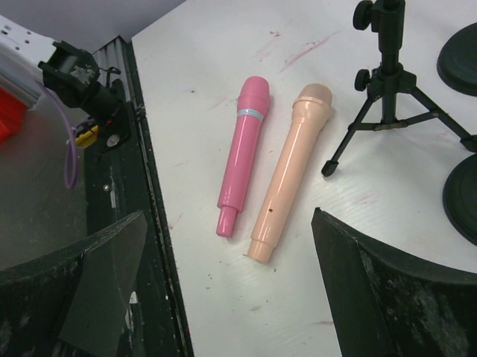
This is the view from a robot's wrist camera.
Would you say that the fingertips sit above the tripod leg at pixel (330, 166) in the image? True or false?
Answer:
False
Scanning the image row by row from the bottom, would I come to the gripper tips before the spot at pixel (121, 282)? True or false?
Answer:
False
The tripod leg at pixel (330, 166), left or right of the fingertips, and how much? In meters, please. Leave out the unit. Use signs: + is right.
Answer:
0.112
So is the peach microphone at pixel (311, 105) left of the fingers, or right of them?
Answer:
right
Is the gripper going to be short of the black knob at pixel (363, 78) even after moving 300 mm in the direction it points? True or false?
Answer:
False
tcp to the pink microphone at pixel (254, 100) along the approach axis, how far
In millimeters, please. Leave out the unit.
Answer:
268
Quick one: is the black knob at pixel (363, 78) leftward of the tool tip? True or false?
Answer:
False
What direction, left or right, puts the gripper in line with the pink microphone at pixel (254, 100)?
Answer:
right
